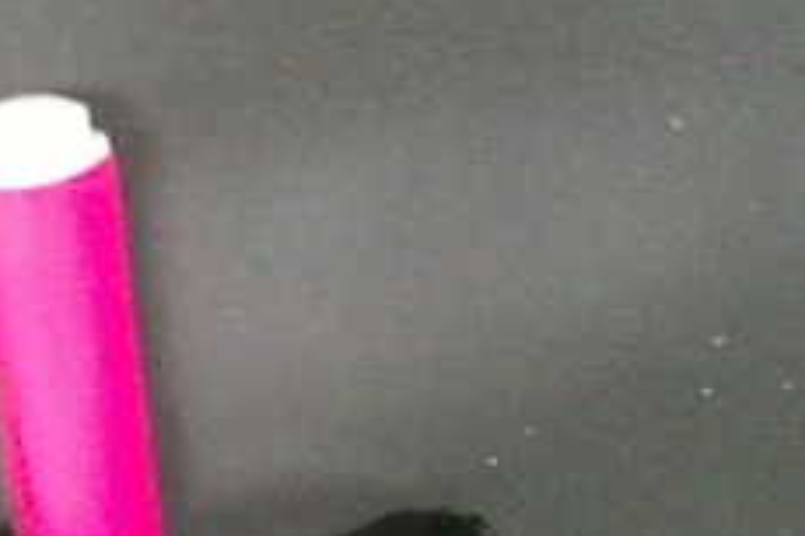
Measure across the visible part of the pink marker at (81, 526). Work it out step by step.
True size ≈ 1.4 cm
Endpoints: (15, 535), (157, 517)
Size in the image = √((157 − 15)² + (535 − 517)²) = 143 px
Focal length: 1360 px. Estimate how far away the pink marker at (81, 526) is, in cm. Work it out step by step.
Depth = focal length × true size ÷ size in the image = 1360 × 1.4 ÷ 143 = 13.3 cm
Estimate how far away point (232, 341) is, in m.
0.143
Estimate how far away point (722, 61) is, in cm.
13.9
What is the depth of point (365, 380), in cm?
14.5
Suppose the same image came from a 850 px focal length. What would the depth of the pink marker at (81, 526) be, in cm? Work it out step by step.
Depth = focal length × true size ÷ size in the image = 850 × 1.4 ÷ 143 = 8.3 cm
